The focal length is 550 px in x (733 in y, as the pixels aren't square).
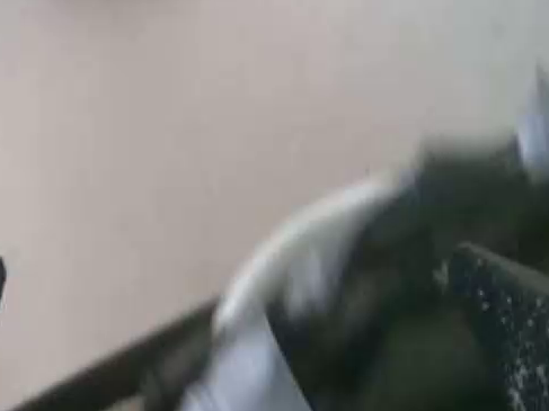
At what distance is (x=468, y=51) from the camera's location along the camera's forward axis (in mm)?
679

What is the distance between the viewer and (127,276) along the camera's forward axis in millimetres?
589

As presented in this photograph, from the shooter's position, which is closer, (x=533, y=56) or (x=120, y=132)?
(x=120, y=132)

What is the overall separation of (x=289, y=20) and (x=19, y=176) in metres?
0.287

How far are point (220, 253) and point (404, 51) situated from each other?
0.264 m

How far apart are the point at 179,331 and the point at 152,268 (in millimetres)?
82

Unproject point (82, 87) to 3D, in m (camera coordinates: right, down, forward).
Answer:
(-0.175, -0.082, 0.487)

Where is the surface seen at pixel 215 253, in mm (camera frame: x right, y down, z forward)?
(-68, 42, 630)

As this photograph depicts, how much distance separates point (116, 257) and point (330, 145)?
0.258m

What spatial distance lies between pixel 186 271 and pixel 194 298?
3.4 centimetres

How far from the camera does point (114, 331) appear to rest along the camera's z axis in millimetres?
609

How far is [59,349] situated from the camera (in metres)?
0.586

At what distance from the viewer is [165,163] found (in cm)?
55.7

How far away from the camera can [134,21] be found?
488mm

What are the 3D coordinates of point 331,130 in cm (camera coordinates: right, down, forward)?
(6.2, -6.3, 63.7)

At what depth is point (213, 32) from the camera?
52.9 cm

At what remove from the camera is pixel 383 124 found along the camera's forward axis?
668 mm

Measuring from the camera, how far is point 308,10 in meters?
0.566

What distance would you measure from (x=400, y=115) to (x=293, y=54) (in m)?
0.161
